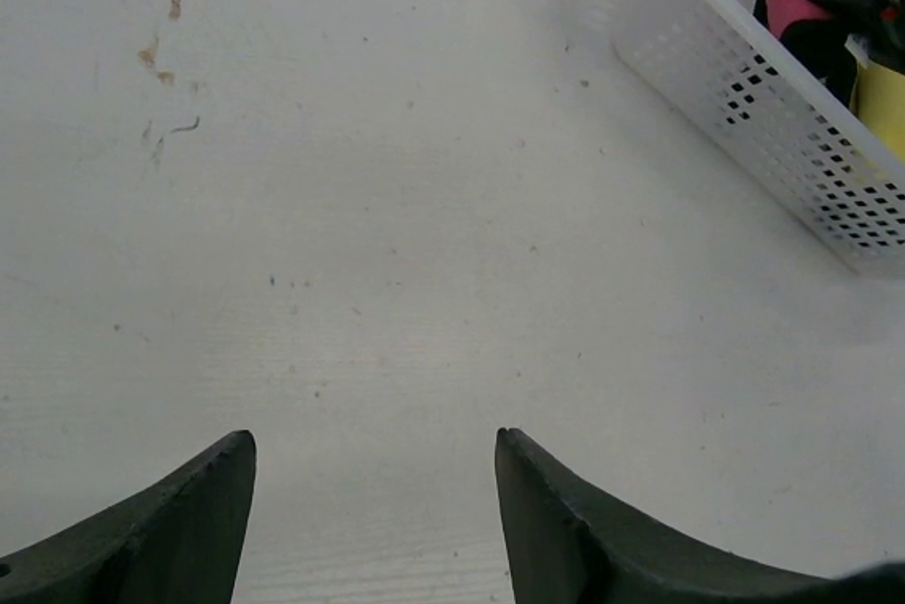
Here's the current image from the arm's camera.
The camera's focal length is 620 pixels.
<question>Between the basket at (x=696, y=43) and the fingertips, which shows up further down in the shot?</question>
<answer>The fingertips are further down in the shot.</answer>
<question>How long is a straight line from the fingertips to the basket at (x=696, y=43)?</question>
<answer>I estimate 334 mm.</answer>
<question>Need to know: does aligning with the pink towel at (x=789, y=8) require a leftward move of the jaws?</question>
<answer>nope</answer>
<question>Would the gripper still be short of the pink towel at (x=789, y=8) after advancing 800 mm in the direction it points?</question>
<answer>nope</answer>
